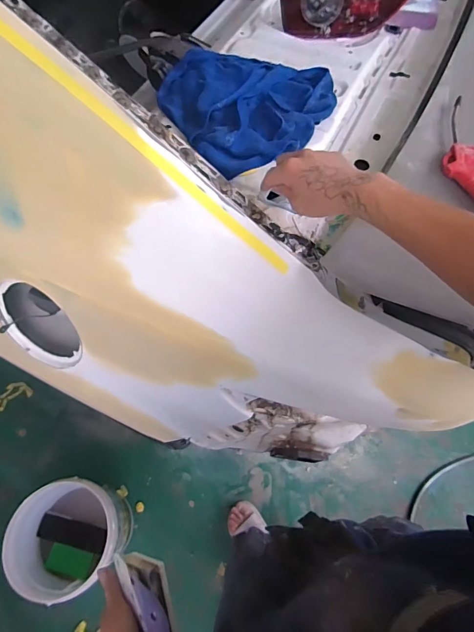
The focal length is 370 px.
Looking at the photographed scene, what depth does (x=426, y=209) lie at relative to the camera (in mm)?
372

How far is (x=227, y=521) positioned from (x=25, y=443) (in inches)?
32.17

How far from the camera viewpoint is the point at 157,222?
49.7 cm

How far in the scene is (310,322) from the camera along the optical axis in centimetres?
50.8

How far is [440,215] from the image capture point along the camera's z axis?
364mm

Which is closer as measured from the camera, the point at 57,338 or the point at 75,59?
the point at 75,59

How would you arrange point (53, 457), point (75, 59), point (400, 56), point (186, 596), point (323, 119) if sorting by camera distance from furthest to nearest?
1. point (53, 457)
2. point (186, 596)
3. point (400, 56)
4. point (323, 119)
5. point (75, 59)

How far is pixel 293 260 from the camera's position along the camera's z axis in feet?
1.617

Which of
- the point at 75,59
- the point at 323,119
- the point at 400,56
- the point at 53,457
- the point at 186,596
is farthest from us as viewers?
the point at 53,457

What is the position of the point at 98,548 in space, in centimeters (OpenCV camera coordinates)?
(-38.5, 64.8, 102.9)

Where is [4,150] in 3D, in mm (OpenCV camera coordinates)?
(-319, -226, 505)

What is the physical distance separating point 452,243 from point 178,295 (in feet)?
1.123

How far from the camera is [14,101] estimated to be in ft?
1.523

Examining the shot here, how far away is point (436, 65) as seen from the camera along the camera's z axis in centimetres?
67.4

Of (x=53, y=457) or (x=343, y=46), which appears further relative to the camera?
(x=53, y=457)

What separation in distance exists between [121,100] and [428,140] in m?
0.426

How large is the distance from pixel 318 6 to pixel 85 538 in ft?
4.727

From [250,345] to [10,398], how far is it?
132.6 centimetres

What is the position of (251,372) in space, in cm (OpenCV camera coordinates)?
(2.2, 8.3, 54.6)

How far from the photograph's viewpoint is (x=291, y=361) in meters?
0.530

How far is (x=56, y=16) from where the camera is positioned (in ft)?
4.431

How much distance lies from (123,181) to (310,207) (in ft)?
0.785

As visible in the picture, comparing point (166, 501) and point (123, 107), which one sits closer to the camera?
point (123, 107)
